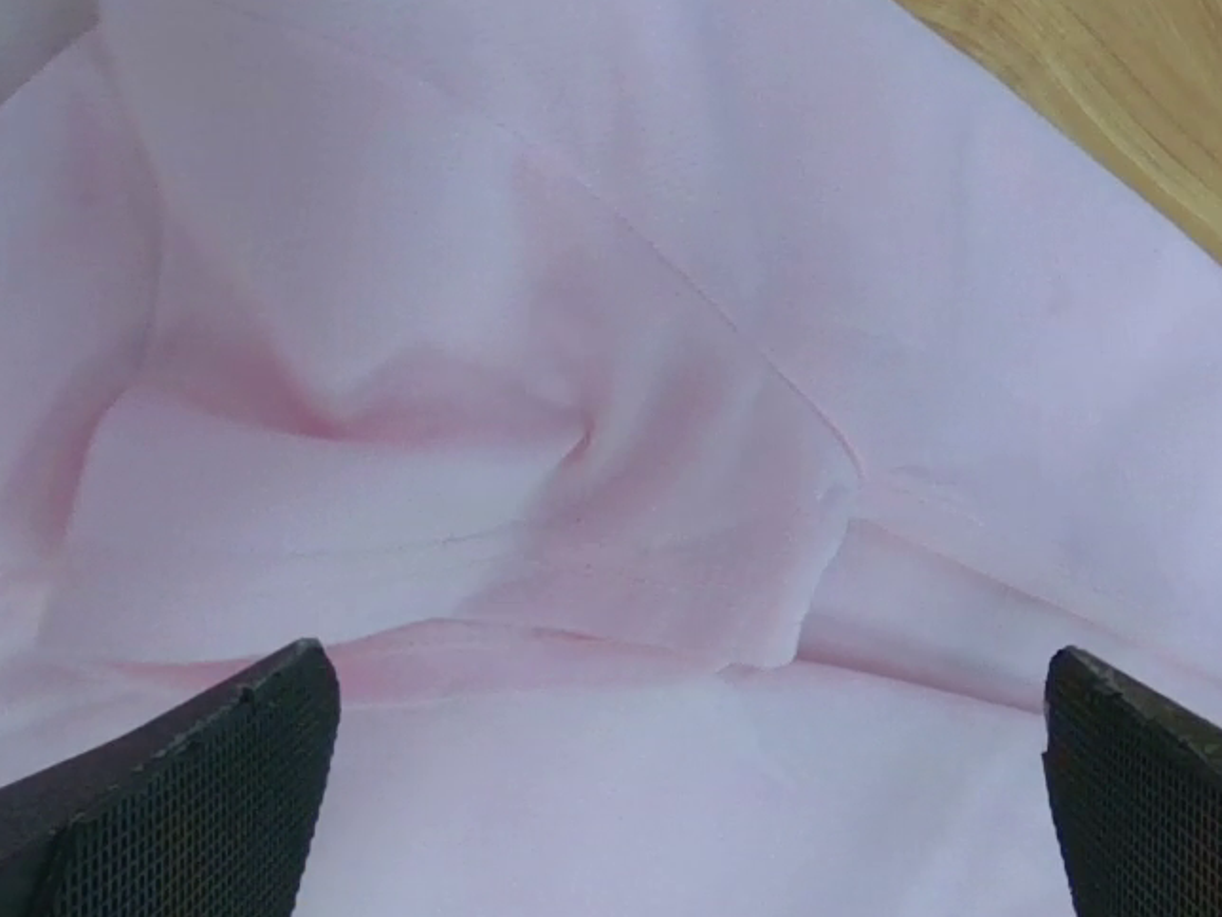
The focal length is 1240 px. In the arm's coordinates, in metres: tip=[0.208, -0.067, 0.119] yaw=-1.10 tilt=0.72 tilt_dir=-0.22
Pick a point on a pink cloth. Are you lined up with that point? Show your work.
Pink cloth: pixel (308, 226)
Going straight down, the gripper lands at: (440, 460)
Gap right in the image ≈ -0.018 m
Gap up in the image ≈ 0.042 m
Image right, in the arm's axes = (cos(yaw), sin(yaw)) = (cos(-1.10), sin(-1.10)) = (0.454, -0.891)
Image up, in the arm's axes = (-sin(yaw), cos(yaw)) = (0.891, 0.454)
Move = gap right · image right + gap up · image up = -0.018 · (0.454, -0.891) + 0.042 · (0.891, 0.454) = (0.029, 0.035) m
Goal = tip + move = (0.208, -0.067) + (0.029, 0.035) = (0.237, -0.032) m
Distance to move = √(0.029² + 0.035²) = 0.045 m
Lined up (within 0.02 m)? 0.045 ≥ 0.02, so no
